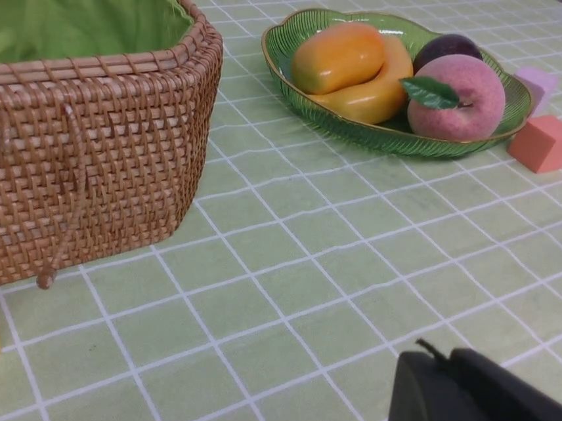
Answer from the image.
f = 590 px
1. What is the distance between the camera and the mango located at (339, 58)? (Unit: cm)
51.8 cm
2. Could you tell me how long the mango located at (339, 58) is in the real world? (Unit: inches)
3.3 in
